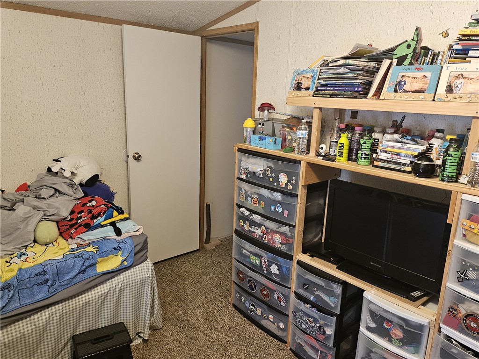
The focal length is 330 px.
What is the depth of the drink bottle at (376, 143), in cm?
194.3
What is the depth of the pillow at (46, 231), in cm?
188.1
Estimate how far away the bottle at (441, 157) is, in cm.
149.8
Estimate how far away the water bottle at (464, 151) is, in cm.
153.1
